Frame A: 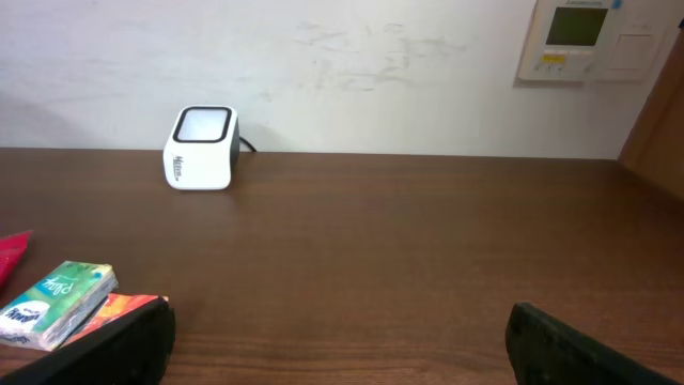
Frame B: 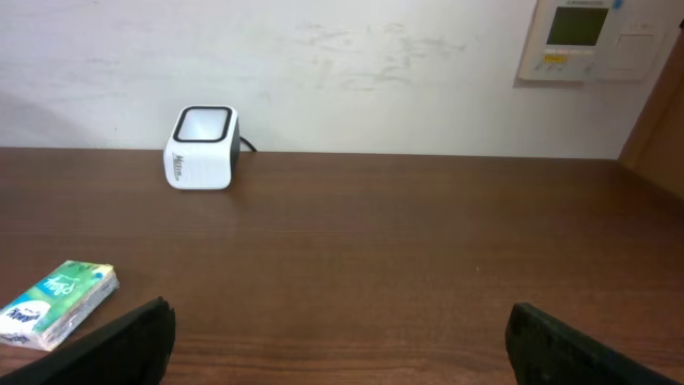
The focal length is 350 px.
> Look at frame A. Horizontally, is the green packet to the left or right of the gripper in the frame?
left
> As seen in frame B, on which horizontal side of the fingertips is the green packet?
left
